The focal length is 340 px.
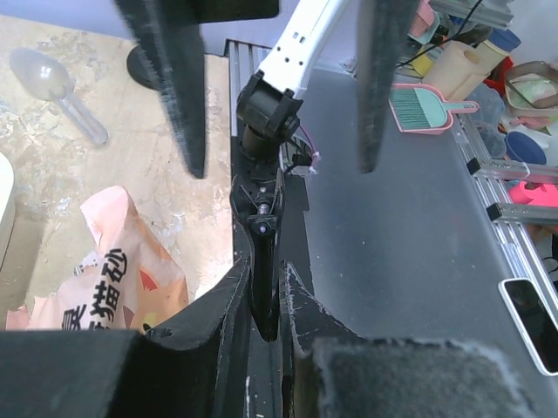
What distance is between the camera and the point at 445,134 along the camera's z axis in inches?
30.12

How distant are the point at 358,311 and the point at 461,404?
48.2 cm

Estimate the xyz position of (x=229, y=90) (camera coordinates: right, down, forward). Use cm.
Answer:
(-10.5, -23.3, 64.9)

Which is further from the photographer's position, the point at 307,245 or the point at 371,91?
the point at 307,245

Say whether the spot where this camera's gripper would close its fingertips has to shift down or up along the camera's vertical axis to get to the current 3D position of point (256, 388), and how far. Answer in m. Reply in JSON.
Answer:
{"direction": "down", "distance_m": 0.187}

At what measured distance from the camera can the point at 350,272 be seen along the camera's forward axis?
20.27 inches

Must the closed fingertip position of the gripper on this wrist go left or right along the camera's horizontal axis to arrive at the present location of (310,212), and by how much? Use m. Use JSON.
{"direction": "right", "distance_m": 0.050}

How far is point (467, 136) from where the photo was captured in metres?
0.788

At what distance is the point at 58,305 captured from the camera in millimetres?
260

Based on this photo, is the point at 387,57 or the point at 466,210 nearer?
the point at 387,57

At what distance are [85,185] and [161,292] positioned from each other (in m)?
0.243

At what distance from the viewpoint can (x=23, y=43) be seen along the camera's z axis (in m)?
0.561

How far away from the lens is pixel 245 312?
4.32 inches

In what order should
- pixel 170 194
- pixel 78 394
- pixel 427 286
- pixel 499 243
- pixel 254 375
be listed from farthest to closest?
pixel 499 243
pixel 427 286
pixel 170 194
pixel 254 375
pixel 78 394

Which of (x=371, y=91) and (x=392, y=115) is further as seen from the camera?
(x=392, y=115)

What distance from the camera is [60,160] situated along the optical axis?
0.477 meters

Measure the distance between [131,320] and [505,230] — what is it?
68.1 cm

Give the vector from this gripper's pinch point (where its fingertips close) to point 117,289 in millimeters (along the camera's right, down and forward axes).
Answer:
(-127, 39, 125)

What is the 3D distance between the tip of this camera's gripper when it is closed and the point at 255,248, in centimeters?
1.6

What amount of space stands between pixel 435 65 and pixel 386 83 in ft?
2.641

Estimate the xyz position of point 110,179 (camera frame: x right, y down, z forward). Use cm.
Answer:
(-25.1, -4.6, 48.5)

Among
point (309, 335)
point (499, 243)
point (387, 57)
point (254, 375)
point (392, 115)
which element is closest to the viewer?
point (309, 335)

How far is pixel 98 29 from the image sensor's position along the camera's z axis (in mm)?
635

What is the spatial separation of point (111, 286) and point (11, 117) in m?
0.394

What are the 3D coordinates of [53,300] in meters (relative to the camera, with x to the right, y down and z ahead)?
(-0.187, 0.072, 0.271)

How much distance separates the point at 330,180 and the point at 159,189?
28.1 cm

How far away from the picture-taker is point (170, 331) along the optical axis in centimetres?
7.3
